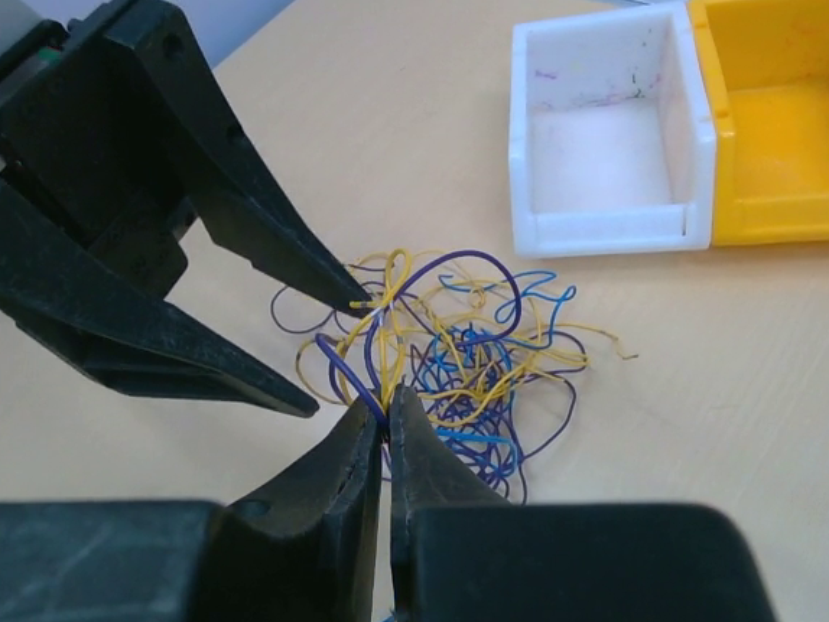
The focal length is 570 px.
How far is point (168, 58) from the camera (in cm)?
16.4
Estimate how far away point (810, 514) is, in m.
0.291
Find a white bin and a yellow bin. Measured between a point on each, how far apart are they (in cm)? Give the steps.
White bin: at (613, 142), depth: about 44.7 cm
Yellow bin: at (783, 52), depth: about 41.1 cm
Offset in the image plane: about 12.4 cm
Depth offset = 44.7 - 41.1 = 3.6 cm
Straight-line distance = sqrt(offset in the image plane^2 + depth offset^2) = sqrt(12.4^2 + 3.6^2) = 12.9 cm
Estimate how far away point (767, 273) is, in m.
0.365
